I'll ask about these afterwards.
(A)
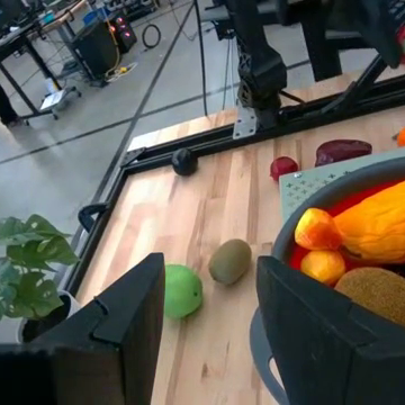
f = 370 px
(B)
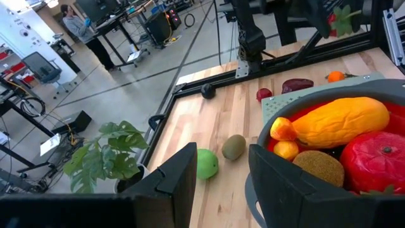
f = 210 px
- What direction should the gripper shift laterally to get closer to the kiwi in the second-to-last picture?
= right
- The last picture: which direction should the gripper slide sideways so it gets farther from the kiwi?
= left
